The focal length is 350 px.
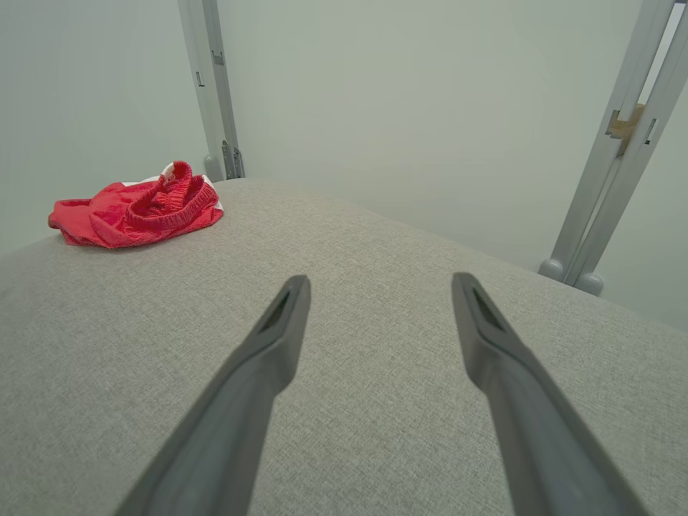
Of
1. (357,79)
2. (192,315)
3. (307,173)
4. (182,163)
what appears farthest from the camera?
(307,173)

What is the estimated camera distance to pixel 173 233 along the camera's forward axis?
419mm

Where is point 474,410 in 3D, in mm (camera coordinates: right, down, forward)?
(86, 101, 228)

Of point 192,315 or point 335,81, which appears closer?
point 192,315

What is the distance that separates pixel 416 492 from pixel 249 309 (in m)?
0.193

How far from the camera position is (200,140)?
1.014 meters

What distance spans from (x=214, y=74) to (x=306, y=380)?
1019 millimetres

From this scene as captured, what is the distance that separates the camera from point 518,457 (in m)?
0.061

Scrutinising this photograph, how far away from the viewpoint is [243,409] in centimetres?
7.0

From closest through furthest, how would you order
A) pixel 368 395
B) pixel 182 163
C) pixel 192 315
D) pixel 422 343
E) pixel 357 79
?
pixel 368 395 → pixel 422 343 → pixel 192 315 → pixel 182 163 → pixel 357 79

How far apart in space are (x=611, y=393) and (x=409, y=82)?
62.5 centimetres

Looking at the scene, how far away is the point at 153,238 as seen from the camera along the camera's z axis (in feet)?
1.318

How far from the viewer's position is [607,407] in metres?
0.228

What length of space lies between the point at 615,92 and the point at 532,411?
23.62 inches

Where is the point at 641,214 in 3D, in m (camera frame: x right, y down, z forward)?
(0.456, -0.067, 0.505)

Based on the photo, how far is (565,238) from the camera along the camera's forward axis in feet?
1.955

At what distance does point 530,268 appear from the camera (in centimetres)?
66.2

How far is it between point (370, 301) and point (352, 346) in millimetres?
56

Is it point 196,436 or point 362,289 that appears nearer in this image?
point 196,436

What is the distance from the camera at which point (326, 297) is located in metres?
0.326

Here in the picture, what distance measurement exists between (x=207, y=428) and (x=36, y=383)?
0.293 metres

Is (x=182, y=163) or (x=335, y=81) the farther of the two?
(x=335, y=81)

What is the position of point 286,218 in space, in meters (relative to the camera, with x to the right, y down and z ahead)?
(-0.074, -0.051, 0.464)
